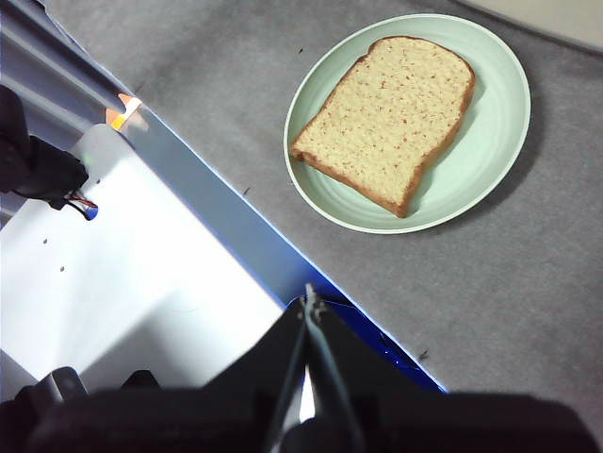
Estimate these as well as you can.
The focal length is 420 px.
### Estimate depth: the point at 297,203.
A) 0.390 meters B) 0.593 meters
A) 0.390 meters

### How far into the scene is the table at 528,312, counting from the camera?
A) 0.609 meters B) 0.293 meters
B) 0.293 meters

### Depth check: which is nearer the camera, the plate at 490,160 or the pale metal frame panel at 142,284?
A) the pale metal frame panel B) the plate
B) the plate

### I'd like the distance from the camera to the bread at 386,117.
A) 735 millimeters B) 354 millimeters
B) 354 millimeters

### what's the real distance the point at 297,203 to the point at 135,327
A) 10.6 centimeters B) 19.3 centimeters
B) 19.3 centimeters

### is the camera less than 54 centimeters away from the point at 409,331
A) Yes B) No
A) Yes

